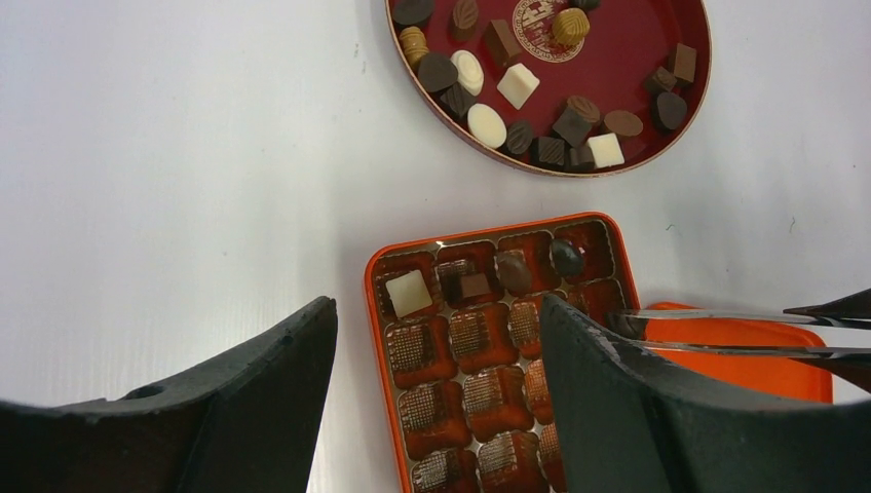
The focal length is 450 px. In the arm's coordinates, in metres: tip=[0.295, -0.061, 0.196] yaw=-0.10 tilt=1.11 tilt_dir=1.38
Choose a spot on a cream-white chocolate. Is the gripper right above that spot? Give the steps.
Cream-white chocolate: at (466, 64)
Where the gripper would land: (394, 326)
Gap right in the image ≈ 0.054 m
Gap up in the image ≈ 0.211 m
Image right, in the arm's axes = (cos(yaw), sin(yaw)) = (cos(-0.10), sin(-0.10)) = (0.995, -0.100)
Image up, in the arm's axes = (-sin(yaw), cos(yaw)) = (0.100, 0.995)
Move = gap right × image right + gap up × image up = 0.054 × (0.995, -0.100) + 0.211 × (0.100, 0.995) = (0.075, 0.205) m
New position = tip + move = (0.295, -0.061) + (0.075, 0.205) = (0.370, 0.144) m
Length of the move = √(0.075² + 0.205²) = 0.218 m
Lined up (within 0.02 m)? 0.218 ≥ 0.02, so no
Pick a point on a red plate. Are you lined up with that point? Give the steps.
Red plate: at (600, 72)
Where the gripper would land: (394, 326)
Gap right in the image ≈ 0.184 m
Gap up in the image ≈ 0.231 m
Image right, in the arm's axes = (cos(yaw), sin(yaw)) = (cos(-0.10), sin(-0.10)) = (0.995, -0.100)
Image up, in the arm's axes = (-sin(yaw), cos(yaw)) = (0.100, 0.995)
Move = gap right × image right + gap up × image up = 0.184 × (0.995, -0.100) + 0.231 × (0.100, 0.995) = (0.206, 0.211) m
New position = tip + move = (0.295, -0.061) + (0.206, 0.211) = (0.501, 0.150) m
Length of the move = √(0.206² + 0.211²) = 0.295 m
Lined up (within 0.02 m)? 0.295 ≥ 0.02, so no
